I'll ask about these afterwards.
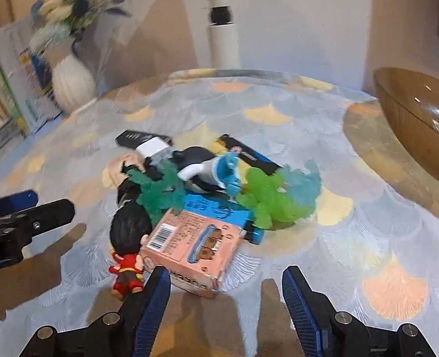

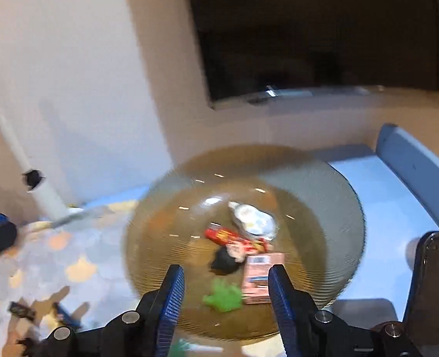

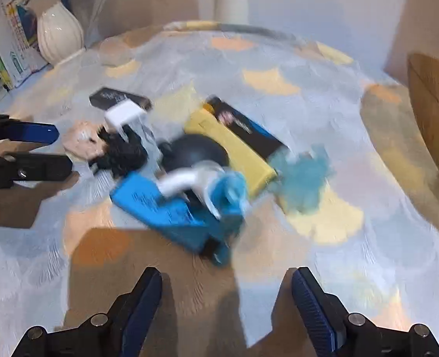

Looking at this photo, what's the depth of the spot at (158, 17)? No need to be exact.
It's 15 inches away.
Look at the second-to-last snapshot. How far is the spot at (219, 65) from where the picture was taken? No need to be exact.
The spot at (219, 65) sits about 10 inches away.
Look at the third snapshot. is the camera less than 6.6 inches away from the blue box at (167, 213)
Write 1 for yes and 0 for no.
1
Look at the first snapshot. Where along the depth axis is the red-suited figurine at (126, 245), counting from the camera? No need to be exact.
I'd say 6 inches.
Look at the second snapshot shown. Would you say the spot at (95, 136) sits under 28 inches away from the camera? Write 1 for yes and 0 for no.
1
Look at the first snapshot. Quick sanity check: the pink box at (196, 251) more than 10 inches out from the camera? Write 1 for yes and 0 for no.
0
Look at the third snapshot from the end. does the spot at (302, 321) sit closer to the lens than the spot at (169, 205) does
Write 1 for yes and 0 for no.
1
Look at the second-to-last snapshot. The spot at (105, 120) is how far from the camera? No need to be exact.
Looks like 15 inches.
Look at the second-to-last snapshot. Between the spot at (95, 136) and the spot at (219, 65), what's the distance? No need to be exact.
10 inches or so.
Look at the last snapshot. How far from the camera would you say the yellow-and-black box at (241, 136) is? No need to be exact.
Looks like 6 inches.
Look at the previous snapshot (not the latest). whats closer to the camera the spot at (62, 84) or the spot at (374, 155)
The spot at (62, 84), by the look of it.
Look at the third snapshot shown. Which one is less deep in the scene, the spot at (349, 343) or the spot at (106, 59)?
It's the spot at (349, 343).
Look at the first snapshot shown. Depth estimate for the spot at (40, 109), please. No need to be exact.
The depth is 18 inches.
